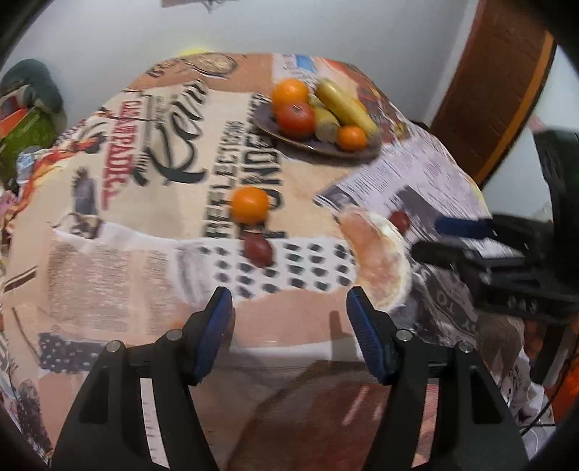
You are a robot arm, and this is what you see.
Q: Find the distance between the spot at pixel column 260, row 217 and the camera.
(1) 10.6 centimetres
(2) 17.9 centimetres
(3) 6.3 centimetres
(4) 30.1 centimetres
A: 2
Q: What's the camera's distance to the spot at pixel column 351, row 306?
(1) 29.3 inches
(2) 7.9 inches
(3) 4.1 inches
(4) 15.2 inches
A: 3
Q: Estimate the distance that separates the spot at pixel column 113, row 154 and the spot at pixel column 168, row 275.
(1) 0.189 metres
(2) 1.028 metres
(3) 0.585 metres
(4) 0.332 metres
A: 1
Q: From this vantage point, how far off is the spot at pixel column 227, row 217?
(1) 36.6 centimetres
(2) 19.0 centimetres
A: 2
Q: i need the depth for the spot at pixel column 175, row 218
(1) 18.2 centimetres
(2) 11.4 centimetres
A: 1
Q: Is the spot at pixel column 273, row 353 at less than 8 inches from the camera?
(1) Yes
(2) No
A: 1
